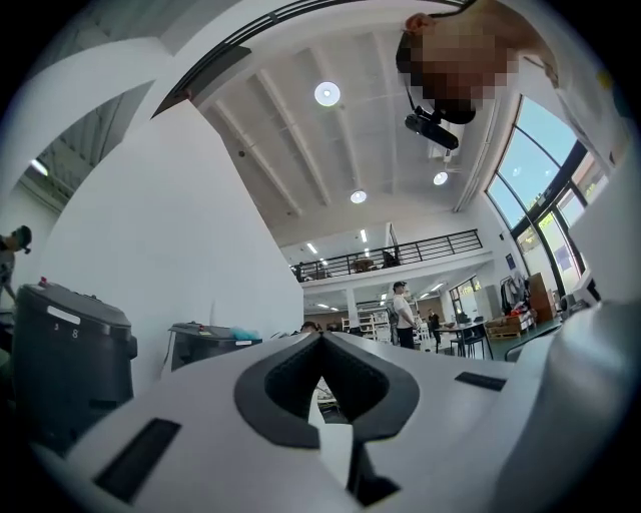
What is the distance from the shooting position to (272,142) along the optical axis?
13.218ft

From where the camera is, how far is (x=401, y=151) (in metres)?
4.24

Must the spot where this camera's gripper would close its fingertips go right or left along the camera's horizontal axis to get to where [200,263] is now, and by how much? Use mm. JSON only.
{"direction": "left", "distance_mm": 1213}

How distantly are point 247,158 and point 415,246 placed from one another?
21.678 ft

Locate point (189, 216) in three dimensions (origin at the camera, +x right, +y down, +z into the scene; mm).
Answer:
(-1334, -425, 1243)

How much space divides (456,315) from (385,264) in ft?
17.70

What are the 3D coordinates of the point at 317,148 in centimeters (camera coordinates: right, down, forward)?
(-6.8, -366.8, 441.8)

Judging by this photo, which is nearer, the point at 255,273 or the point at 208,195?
the point at 208,195

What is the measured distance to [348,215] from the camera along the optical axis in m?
6.25

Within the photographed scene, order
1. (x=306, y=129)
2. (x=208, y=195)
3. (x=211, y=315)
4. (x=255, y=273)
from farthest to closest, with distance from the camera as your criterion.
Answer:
(x=306, y=129) > (x=255, y=273) > (x=208, y=195) > (x=211, y=315)

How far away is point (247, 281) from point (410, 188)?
672.8 centimetres

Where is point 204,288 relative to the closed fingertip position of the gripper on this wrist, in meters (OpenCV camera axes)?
(-1.162, 0.245, 1.181)

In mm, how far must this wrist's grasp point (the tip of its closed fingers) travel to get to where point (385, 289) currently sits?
6084

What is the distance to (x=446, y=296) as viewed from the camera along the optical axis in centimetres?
658.1

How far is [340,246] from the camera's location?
7.29 meters

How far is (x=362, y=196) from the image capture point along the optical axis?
461.8 centimetres

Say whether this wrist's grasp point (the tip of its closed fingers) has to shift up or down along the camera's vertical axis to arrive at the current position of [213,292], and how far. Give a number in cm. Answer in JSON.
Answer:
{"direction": "down", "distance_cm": 30.2}

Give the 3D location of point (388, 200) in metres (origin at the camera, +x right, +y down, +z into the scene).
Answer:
(2.885, -2.442, 5.885)

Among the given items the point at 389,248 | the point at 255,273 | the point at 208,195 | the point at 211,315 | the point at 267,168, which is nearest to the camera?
the point at 211,315

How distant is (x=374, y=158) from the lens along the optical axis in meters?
4.61

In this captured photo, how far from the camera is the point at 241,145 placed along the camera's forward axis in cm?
382.4

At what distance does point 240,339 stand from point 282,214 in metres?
6.37

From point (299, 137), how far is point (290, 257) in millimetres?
5233

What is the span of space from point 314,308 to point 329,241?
3.35 meters

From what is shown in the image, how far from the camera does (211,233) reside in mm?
1507

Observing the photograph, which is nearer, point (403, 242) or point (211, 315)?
point (211, 315)

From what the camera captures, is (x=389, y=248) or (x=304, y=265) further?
(x=304, y=265)
